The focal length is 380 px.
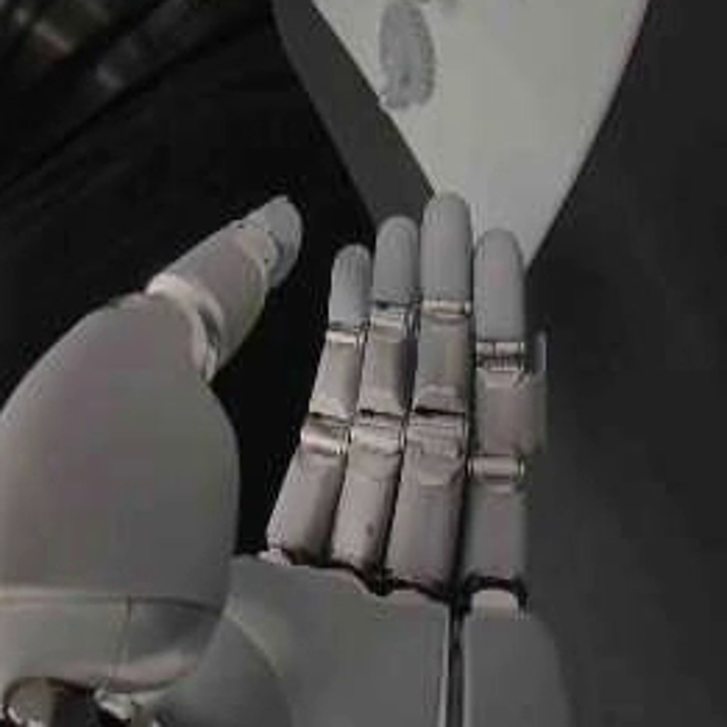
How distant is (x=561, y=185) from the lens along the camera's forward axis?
0.140 meters

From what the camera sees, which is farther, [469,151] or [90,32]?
[90,32]

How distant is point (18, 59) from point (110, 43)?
33.8 cm

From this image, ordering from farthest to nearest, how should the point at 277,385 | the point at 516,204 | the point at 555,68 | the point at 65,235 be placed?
the point at 65,235, the point at 277,385, the point at 516,204, the point at 555,68

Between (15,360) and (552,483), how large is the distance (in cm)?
163.5

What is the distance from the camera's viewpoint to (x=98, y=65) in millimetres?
984

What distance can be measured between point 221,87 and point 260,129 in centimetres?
24.2

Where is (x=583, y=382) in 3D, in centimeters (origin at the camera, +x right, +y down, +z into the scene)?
(10.2, 0.8, 16.7)

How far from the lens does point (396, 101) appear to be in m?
0.198

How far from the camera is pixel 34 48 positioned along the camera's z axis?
2.512 ft

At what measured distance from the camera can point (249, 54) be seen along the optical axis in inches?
52.42

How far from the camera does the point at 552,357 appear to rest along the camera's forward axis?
18.4cm

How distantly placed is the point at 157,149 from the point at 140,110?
0.190 meters

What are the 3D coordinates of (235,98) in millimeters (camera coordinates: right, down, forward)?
(-463, -844, 1311)

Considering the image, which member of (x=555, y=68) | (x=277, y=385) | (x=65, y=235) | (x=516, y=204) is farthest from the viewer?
(x=65, y=235)

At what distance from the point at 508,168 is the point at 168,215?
1.364m

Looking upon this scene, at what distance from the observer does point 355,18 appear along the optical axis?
0.840 ft

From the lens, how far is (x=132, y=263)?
119.0cm

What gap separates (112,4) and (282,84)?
0.693m

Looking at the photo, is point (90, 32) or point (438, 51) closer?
point (438, 51)

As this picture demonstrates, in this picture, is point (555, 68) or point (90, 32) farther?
point (90, 32)

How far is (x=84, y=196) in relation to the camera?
1185mm

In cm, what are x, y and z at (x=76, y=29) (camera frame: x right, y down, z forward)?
(-86.9, -90.1, 81.1)
